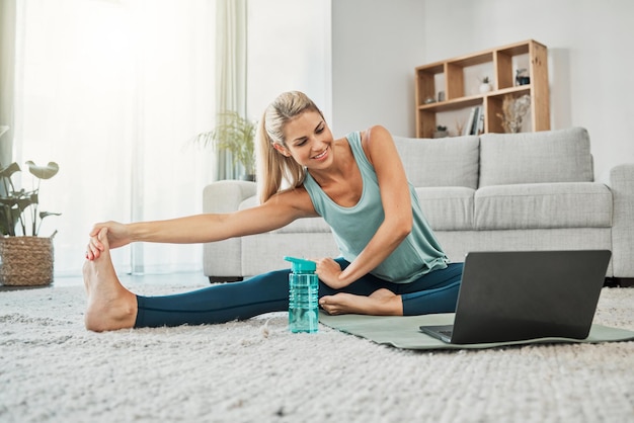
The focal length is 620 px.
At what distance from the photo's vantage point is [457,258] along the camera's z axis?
3021 mm

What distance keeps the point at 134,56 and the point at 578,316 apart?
396 centimetres

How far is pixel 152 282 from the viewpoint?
11.3ft

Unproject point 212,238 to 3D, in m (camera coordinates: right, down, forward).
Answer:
(-0.26, 0.07, 1.55)

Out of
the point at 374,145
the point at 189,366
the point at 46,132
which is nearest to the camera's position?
the point at 189,366

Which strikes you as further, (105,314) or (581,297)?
(105,314)

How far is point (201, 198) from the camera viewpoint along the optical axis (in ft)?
15.5

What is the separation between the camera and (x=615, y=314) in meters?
1.76

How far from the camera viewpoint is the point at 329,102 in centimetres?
486

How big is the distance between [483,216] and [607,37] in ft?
7.81

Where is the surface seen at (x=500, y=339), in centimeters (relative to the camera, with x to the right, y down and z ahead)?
(35, 24, 117)

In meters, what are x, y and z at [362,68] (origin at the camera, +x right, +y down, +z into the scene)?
(0.37, -1.17, 5.10)

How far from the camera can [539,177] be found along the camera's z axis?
3.51 meters

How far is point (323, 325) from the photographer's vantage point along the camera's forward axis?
152cm

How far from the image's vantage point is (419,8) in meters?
5.68

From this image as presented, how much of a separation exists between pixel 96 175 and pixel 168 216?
60 cm

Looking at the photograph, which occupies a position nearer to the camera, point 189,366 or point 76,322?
point 189,366

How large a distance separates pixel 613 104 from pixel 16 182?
409 centimetres

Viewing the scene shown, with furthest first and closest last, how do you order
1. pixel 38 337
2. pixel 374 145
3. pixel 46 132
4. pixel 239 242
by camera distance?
pixel 46 132 > pixel 239 242 > pixel 374 145 > pixel 38 337

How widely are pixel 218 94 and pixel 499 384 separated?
4265 millimetres

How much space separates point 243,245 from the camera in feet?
10.7

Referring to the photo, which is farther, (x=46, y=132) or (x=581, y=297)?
(x=46, y=132)

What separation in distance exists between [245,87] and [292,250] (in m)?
2.25
